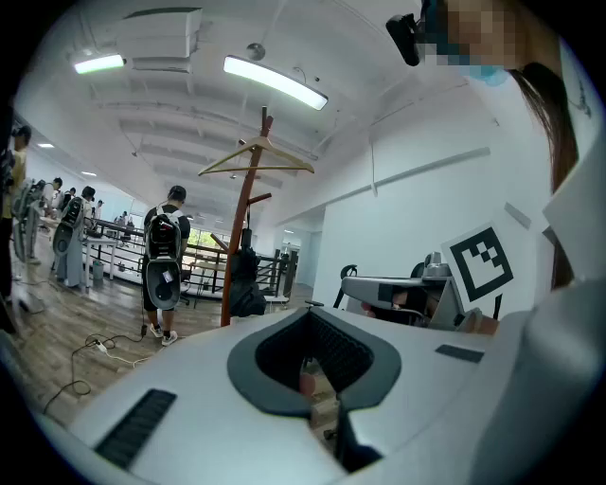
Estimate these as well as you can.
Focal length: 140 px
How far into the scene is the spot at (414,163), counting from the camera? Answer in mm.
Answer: 1144mm
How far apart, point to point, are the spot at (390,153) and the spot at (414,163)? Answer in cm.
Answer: 36.9cm
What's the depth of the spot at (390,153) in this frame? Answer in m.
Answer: 1.403m
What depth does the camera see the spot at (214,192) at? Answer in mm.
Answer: 4276mm
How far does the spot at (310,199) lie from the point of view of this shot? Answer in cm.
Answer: 290.9cm
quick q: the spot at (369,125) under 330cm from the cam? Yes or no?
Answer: yes
